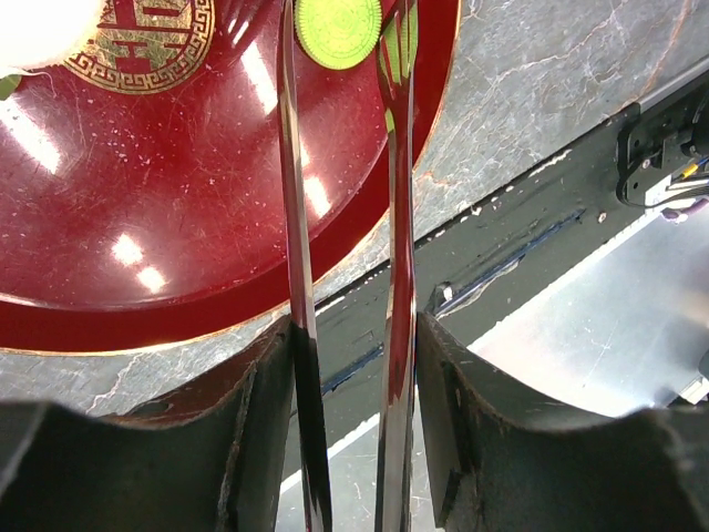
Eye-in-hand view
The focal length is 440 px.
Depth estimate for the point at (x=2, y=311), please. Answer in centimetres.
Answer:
19.0 cm
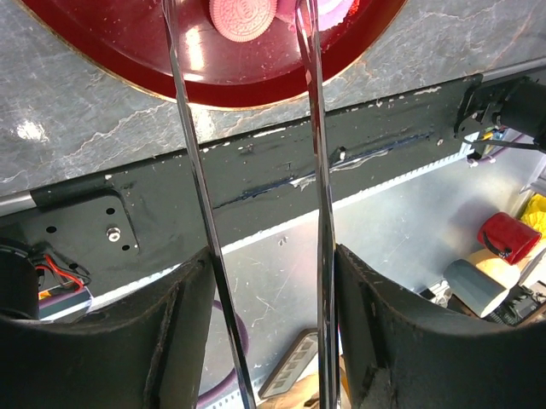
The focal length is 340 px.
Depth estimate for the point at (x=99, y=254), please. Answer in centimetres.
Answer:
27.3 cm
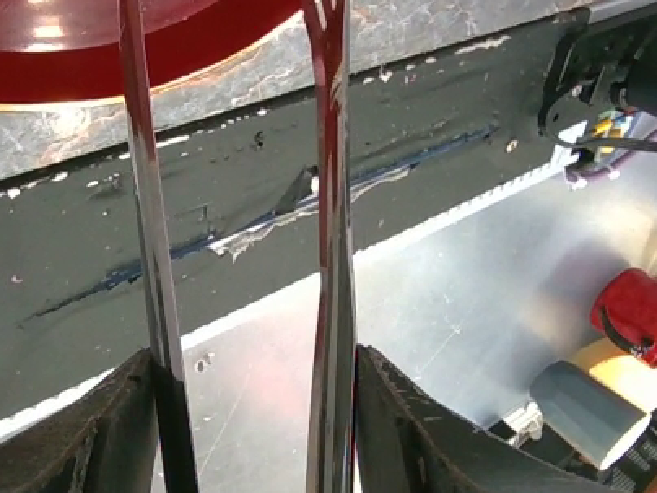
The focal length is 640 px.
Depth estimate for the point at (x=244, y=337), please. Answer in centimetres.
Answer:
37.0 cm
